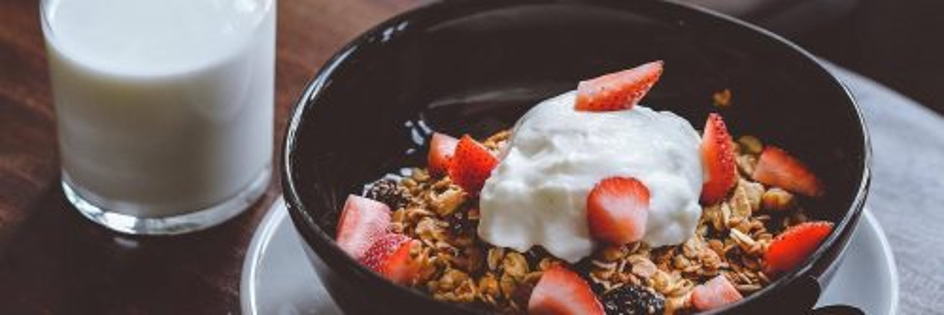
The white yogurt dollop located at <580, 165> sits 572 mm from the camera.
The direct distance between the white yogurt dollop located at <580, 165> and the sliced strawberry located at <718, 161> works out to 45 mm.
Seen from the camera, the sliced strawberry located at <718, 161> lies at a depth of 591 mm.
